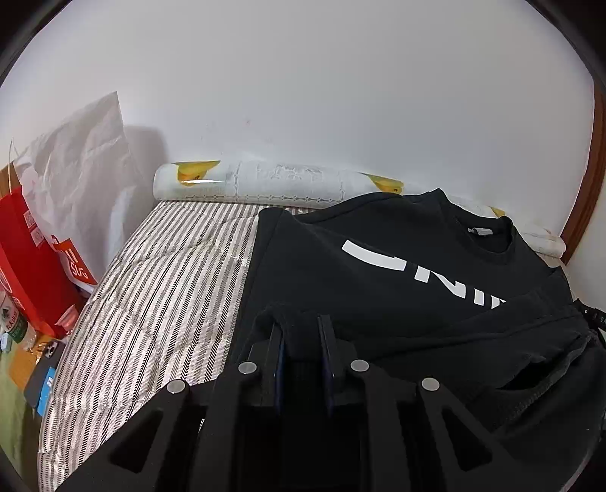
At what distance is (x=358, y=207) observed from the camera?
0.247m

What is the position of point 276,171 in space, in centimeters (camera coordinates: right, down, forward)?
(-2.7, -10.4, 26.7)

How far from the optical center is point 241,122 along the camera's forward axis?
0.259 metres

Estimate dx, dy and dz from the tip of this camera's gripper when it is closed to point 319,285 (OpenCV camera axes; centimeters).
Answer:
(1.4, -1.5, 2.9)

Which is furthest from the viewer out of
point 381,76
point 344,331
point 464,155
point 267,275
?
point 464,155

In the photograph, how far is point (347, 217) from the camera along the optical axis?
242 millimetres

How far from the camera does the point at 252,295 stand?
160 millimetres

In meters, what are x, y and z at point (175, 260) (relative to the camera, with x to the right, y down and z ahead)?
(-0.114, 0.003, 0.192)

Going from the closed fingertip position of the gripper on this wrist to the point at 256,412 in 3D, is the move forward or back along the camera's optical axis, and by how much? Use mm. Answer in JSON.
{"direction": "back", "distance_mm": 71}

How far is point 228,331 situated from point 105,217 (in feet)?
0.837

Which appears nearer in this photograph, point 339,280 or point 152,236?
point 339,280

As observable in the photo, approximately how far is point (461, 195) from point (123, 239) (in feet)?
1.686

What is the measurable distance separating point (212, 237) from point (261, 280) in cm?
8.9

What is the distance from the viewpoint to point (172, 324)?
144mm

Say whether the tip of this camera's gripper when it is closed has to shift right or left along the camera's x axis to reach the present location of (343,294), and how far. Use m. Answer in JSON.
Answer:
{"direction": "right", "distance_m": 0.031}

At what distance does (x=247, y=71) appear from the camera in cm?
21.5

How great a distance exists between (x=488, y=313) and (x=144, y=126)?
47.5 cm

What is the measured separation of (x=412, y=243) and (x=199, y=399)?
0.231 metres

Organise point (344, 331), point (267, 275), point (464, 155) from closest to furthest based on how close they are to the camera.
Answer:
point (344, 331), point (267, 275), point (464, 155)

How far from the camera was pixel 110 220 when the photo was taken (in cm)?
24.0

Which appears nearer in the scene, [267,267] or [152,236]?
[267,267]

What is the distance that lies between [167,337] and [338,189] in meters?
0.239

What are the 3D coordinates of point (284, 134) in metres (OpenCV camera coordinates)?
(-0.018, -0.159, 0.269)

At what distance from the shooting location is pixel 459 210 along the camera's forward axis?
26.4cm

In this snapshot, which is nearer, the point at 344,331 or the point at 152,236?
the point at 344,331

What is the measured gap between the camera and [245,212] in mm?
258

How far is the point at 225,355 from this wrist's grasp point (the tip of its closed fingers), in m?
0.054
